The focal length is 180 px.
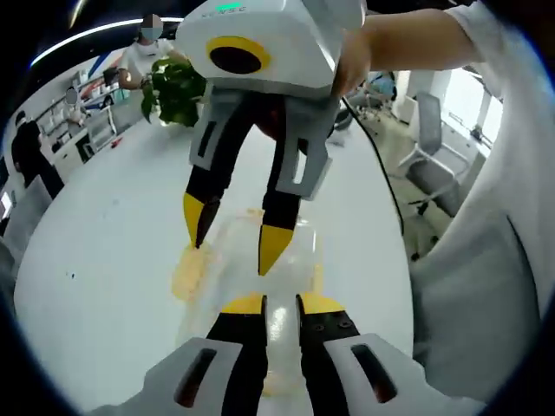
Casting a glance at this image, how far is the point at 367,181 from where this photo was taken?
375mm

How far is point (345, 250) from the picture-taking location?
0.256 meters

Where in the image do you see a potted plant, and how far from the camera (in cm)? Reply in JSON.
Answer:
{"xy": [178, 91], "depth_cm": 36.7}

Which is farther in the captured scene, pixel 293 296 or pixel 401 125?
pixel 401 125

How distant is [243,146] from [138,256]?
364mm

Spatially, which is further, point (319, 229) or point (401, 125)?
point (401, 125)

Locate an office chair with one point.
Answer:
(434, 165)

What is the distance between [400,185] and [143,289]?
77.75 inches

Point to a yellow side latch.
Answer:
[186, 273]

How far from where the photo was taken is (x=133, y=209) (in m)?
0.292

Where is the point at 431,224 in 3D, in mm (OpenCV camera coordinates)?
(1258, 132, 1175)

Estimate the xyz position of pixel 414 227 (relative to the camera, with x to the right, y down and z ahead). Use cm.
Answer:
(101.9, 14.8, 115.6)

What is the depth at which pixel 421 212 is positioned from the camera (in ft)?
3.936

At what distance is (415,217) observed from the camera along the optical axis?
1232 mm

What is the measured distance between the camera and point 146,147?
0.488 metres

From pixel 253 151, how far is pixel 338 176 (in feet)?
0.706

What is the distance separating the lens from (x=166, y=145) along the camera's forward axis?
483mm

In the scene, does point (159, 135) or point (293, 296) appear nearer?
point (293, 296)

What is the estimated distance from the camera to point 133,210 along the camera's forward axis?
11.46 inches

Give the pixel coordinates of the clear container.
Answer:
(303, 261)

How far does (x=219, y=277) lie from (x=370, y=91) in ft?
9.604

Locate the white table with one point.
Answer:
(94, 261)
